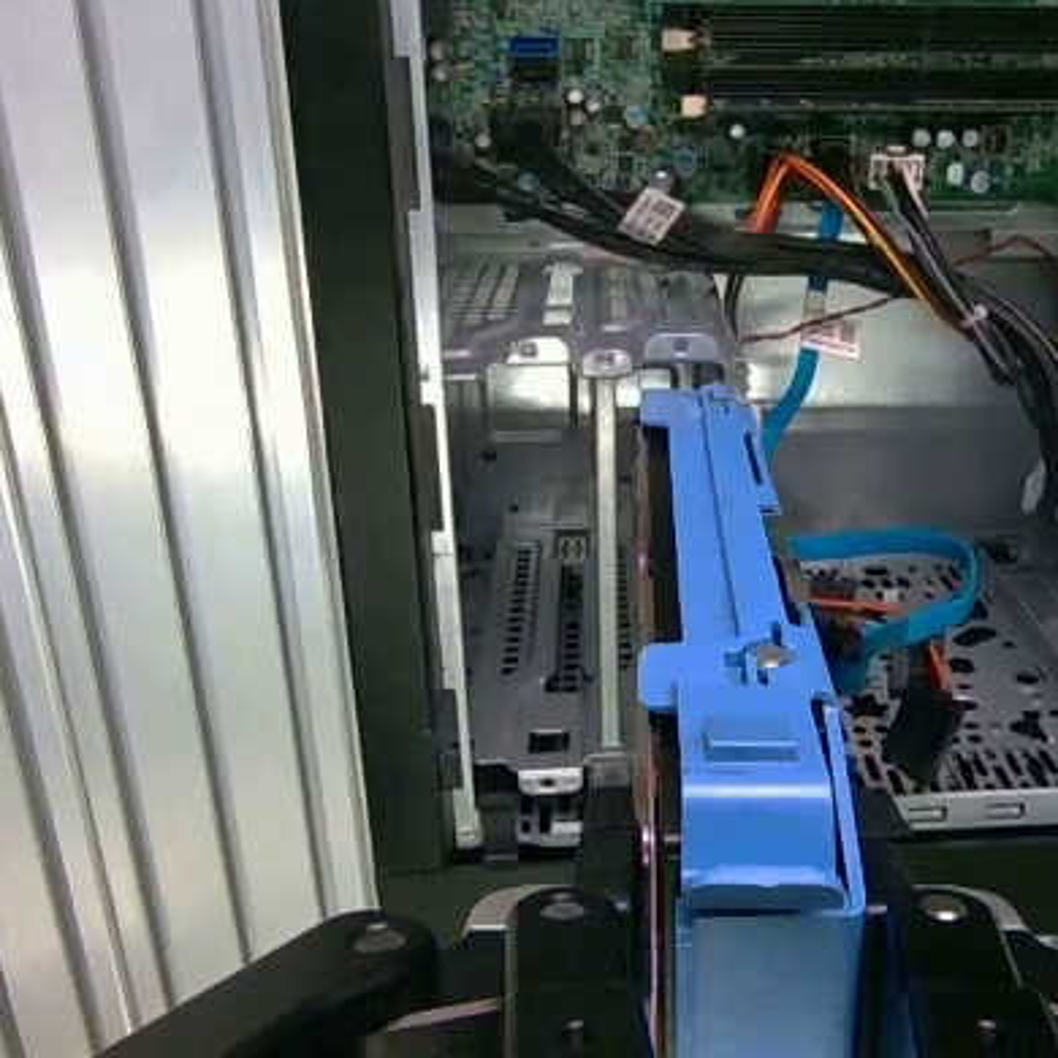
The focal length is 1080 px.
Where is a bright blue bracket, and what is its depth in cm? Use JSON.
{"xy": [769, 907], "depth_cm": 11.9}
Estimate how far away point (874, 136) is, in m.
0.379
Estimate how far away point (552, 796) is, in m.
0.300
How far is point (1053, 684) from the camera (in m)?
0.366
